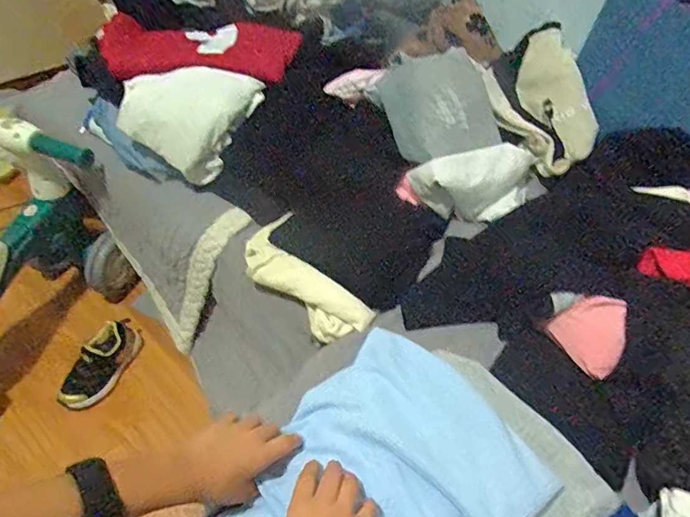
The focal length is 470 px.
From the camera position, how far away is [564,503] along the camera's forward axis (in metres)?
0.477

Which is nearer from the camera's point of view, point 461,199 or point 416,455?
point 416,455

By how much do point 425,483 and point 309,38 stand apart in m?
0.886

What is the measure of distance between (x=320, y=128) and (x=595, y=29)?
0.460m

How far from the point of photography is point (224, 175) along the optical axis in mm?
789

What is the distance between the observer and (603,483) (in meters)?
0.495

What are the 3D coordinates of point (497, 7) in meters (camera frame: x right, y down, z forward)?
(0.316, -0.522, 0.981)

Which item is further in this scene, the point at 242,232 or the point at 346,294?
the point at 242,232

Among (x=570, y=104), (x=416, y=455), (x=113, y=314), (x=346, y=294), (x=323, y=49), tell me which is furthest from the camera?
(x=113, y=314)

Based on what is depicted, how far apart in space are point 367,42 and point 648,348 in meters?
0.790

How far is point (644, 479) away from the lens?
0.512 m

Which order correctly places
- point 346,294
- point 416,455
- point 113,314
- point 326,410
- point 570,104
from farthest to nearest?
point 113,314 > point 570,104 > point 346,294 > point 326,410 > point 416,455

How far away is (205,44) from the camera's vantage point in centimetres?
80.1

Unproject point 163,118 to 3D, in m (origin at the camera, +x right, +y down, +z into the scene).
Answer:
(-0.289, -0.223, 0.754)

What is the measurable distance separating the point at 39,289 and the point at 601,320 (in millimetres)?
1186

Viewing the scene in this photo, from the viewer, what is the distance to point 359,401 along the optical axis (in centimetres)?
51.4

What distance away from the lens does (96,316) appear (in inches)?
44.43

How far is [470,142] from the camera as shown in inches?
27.88

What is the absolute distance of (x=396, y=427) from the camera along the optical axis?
1.604 ft

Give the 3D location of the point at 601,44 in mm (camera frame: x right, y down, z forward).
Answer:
(401, -335, 737)

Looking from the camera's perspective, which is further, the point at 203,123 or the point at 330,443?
the point at 203,123

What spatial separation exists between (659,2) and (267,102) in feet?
1.964

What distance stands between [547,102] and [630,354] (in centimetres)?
42.2
